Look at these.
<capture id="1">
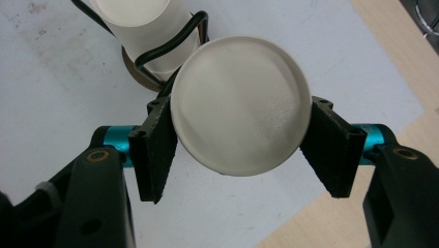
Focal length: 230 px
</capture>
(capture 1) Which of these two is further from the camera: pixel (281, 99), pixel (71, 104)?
Pixel (71, 104)
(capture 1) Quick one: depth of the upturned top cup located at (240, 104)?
9.8 centimetres
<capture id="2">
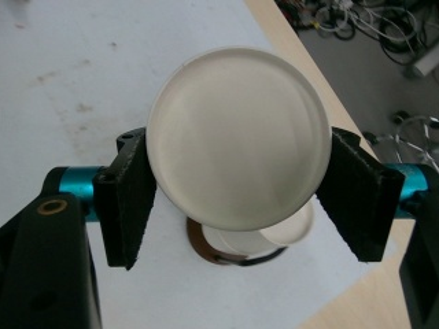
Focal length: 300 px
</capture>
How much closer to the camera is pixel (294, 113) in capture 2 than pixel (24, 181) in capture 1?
18.1 centimetres
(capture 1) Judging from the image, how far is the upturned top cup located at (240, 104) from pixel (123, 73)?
23.3 centimetres
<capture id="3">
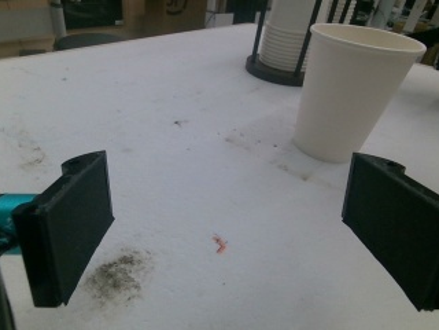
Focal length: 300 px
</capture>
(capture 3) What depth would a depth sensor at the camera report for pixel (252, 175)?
21.9 centimetres
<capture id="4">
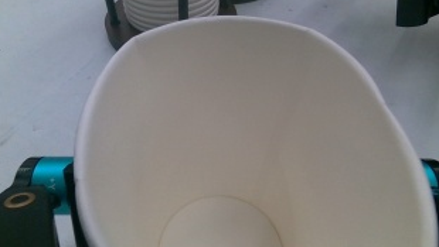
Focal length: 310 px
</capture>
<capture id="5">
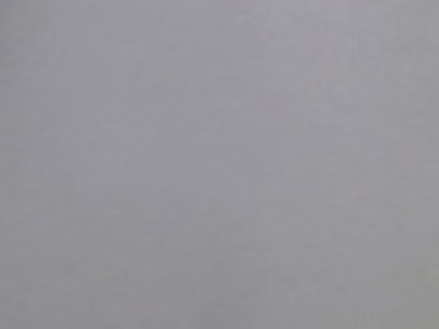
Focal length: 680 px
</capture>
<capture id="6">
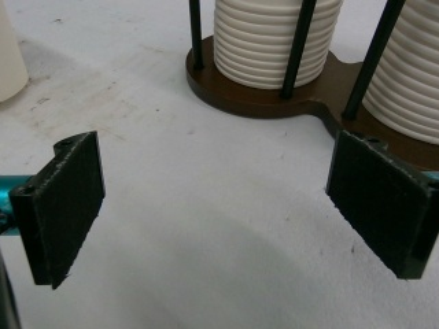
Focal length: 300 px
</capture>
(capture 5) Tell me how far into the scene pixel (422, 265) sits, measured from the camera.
6.2 centimetres
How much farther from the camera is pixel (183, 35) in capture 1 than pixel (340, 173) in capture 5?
9.1 centimetres
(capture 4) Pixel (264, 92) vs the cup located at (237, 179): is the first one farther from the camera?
No
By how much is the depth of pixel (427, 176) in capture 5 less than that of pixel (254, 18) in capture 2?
46.2 centimetres
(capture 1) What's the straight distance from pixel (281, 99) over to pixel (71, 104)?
28.2 centimetres
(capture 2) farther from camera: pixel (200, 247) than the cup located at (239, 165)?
Yes
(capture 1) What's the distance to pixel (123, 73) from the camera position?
28.3 centimetres
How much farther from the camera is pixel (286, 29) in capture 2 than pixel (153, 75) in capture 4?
47.8 centimetres
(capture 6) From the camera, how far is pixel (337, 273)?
12.2 centimetres
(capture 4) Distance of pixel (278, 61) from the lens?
8.5 centimetres
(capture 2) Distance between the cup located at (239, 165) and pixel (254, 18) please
50.5 centimetres
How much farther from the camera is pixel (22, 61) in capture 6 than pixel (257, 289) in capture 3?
4.9 centimetres
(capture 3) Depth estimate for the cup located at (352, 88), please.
20.8 centimetres
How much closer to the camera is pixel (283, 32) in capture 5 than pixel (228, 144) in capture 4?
3.2 centimetres
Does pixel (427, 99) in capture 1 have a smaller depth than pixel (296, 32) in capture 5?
No
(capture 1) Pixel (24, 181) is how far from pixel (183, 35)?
28.6 centimetres
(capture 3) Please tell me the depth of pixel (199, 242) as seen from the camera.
16.2 centimetres
